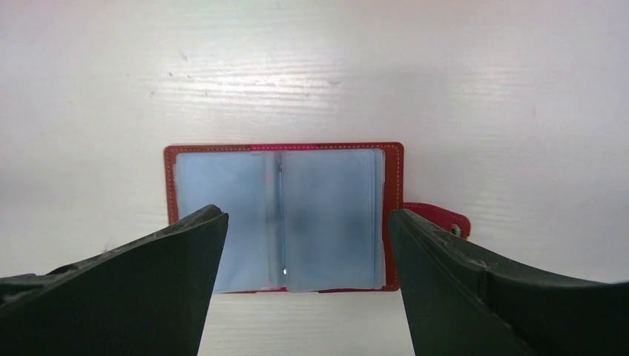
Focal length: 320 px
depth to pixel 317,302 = 0.230 metres
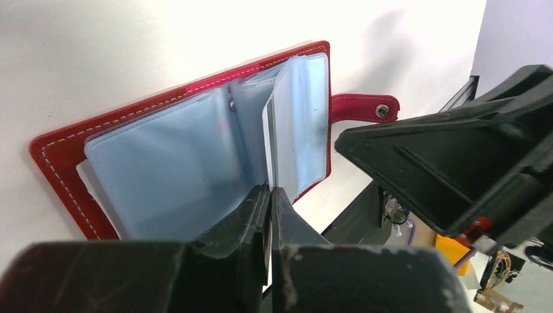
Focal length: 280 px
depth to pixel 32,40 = 0.084 metres
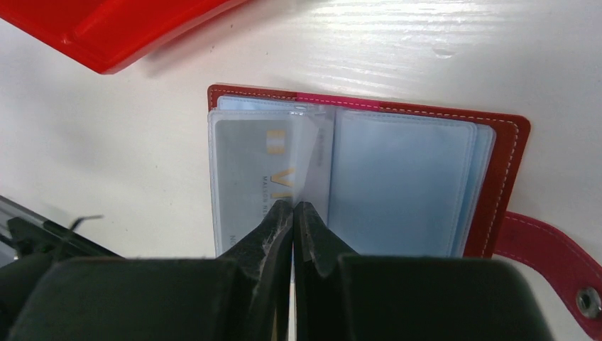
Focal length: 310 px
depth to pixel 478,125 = 0.126 metres
